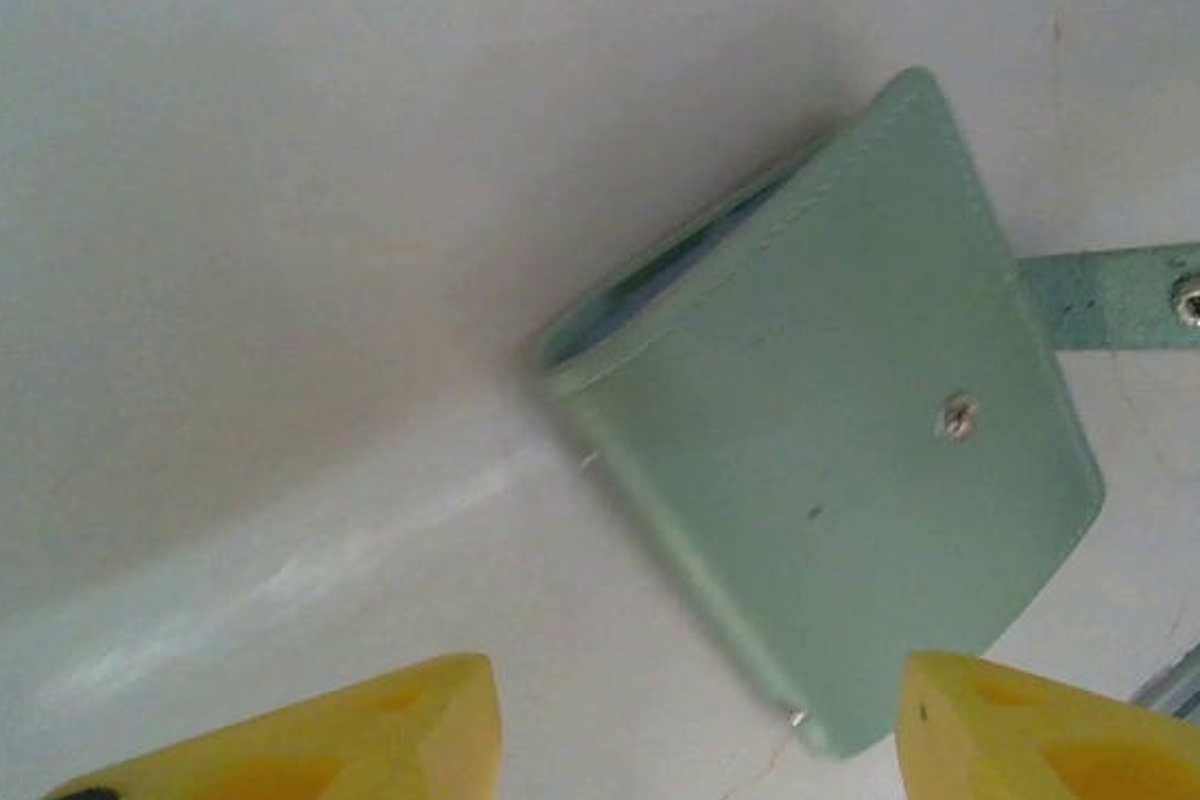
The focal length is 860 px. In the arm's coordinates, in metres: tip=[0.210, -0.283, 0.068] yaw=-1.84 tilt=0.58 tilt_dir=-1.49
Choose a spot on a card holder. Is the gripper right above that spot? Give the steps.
Card holder: at (858, 421)
Spot straight below the gripper: (526, 527)
Offset right in the picture ≈ 0.048 m
Offset up in the picture ≈ 0.014 m
Picture right, in the arm's axes = (cos(yaw), sin(yaw)) = (cos(-1.84), sin(-1.84)) = (-0.266, -0.964)
Picture up, in the arm's axes = (-sin(yaw), cos(yaw)) = (0.964, -0.266)
Move = offset right × picture right + offset up × picture up = 0.048 × (-0.266, -0.964) + 0.014 × (0.964, -0.266) = (0.001, -0.050) m
New position = tip + move = (0.210, -0.283) + (0.001, -0.050) = (0.211, -0.333) m
Distance to move = √(0.001² + (-0.050)²) = 0.050 m
Lined up (within 0.02 m)? 0.050 ≥ 0.02, so no
